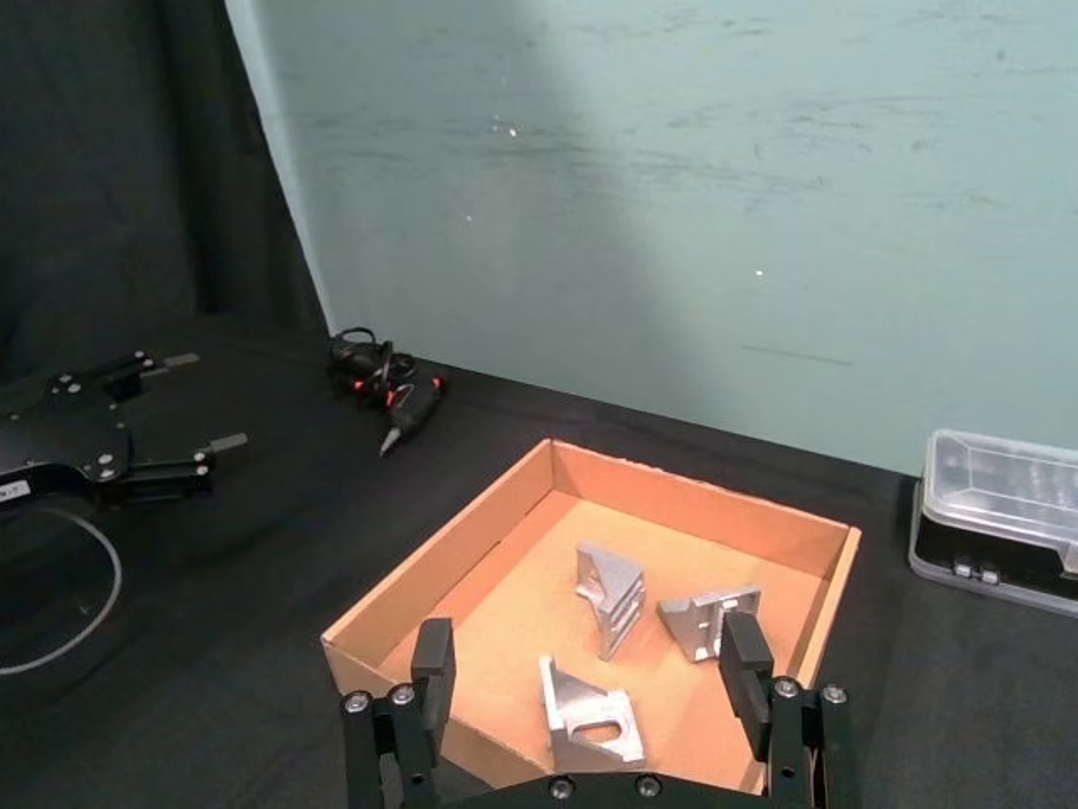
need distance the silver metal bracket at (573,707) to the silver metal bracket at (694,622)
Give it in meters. 0.069
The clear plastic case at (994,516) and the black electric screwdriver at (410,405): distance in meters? 0.400
